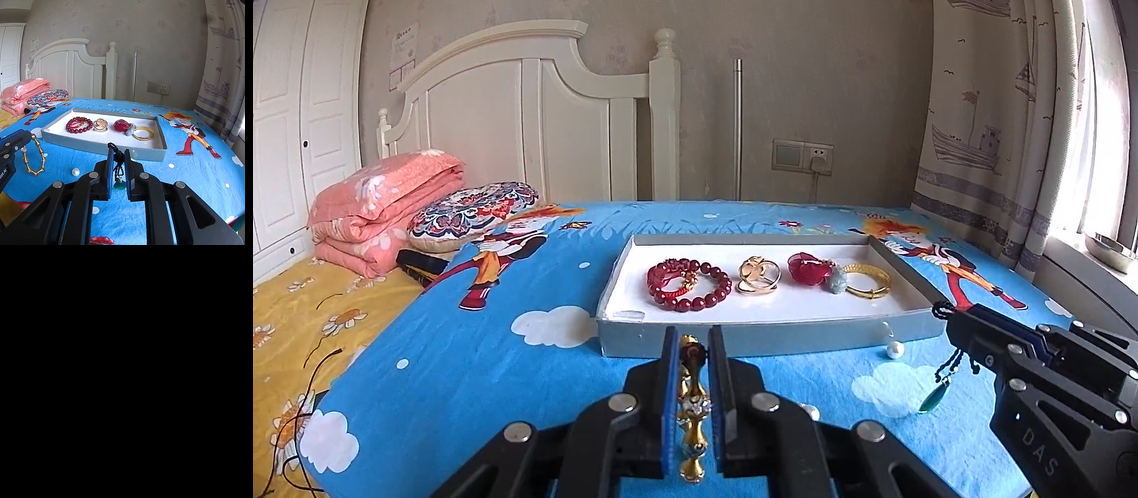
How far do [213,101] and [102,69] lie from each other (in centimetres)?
83.9

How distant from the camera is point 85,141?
0.220 metres

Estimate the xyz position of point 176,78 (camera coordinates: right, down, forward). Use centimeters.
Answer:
(40.9, -33.2, 77.1)

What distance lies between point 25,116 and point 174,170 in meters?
0.559

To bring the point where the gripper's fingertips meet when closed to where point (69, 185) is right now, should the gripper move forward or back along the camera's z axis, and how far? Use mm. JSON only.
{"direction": "back", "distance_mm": 66}

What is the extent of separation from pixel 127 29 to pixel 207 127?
2.972ft

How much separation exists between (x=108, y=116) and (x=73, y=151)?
174 millimetres

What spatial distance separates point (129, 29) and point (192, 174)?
3.341 feet

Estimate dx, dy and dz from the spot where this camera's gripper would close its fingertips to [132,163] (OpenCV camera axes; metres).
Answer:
(0.011, -0.006, -0.040)

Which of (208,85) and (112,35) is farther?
(112,35)

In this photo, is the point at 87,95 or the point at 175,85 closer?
the point at 175,85

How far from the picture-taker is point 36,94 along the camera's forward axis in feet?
2.483

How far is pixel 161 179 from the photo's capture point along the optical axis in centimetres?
18.0

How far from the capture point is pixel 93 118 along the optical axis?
36.6cm

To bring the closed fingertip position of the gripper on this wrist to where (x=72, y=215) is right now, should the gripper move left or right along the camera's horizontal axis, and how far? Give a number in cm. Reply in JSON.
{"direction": "left", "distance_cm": 1.9}

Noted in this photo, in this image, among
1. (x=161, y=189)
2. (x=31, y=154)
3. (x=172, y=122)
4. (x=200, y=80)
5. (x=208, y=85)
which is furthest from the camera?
(x=200, y=80)

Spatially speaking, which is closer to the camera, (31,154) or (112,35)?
(31,154)

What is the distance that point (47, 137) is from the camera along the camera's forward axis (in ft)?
0.770

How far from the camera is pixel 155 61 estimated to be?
2.549 ft

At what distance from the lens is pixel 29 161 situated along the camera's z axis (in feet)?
0.576

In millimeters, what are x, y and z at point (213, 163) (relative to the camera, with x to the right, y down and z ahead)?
(225, 98, 206)

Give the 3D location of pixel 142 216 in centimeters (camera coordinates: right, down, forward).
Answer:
(2.9, 12.6, 11.8)

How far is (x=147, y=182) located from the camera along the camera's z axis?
64 millimetres

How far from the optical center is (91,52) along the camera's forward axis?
895 millimetres

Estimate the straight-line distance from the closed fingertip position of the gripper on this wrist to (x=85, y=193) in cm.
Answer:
7.7

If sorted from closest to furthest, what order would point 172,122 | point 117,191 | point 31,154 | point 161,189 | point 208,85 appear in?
point 161,189
point 117,191
point 31,154
point 172,122
point 208,85

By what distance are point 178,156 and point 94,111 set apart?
11.21 inches
